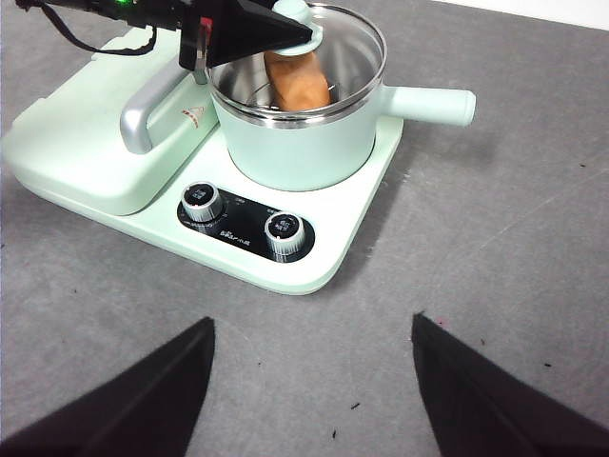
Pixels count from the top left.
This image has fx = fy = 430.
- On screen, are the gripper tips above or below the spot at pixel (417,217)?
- below
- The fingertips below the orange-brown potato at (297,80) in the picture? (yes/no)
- yes
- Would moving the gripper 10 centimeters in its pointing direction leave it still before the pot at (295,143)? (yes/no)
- yes
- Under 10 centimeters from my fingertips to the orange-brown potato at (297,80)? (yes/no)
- no
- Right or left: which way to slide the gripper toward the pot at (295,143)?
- left
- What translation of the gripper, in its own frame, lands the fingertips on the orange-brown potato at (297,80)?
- left by 1.3 centimeters, up by 5.6 centimeters, forward by 29.3 centimeters
